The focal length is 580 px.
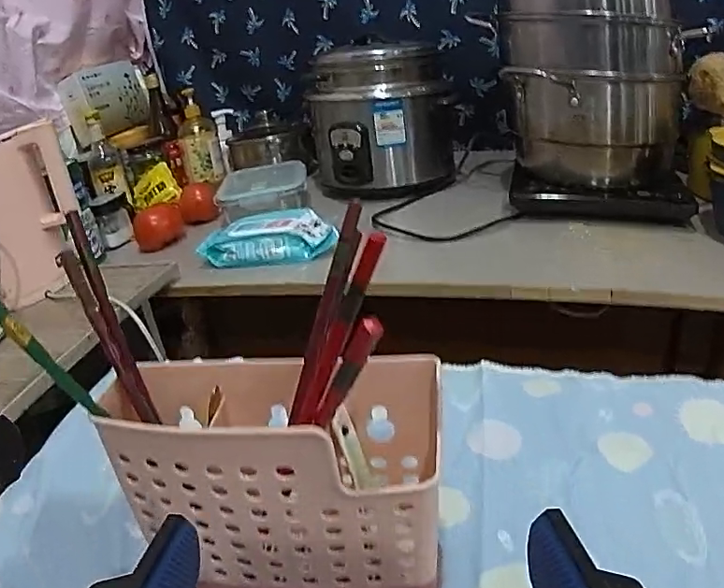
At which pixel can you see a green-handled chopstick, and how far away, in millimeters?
(33, 349), 252 millimeters

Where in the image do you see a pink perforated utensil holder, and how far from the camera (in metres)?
[295, 498], 0.277 metres

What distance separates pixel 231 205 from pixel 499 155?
1.956ft

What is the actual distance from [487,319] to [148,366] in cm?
54.5

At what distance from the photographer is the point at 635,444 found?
16.35 inches

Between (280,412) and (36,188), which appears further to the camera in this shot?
(36,188)

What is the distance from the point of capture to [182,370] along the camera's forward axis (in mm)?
326

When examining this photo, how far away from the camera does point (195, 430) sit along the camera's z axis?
26.2 cm

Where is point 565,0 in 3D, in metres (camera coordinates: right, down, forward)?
(0.268, -0.405, 0.678)

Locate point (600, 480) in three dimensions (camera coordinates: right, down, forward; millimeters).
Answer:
(177, 134, 387)

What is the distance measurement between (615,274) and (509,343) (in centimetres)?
20.3

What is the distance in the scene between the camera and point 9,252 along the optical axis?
0.701 m

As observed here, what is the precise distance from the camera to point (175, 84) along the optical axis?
130.4 cm

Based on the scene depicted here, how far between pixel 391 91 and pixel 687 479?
725 millimetres

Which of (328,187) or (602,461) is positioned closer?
(602,461)

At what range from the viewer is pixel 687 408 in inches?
17.56

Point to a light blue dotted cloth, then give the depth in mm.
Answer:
(593, 498), 373 mm

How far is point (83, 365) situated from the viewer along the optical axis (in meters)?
0.616

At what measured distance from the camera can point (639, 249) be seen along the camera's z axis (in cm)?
70.1

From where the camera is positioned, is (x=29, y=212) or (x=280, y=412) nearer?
(x=280, y=412)
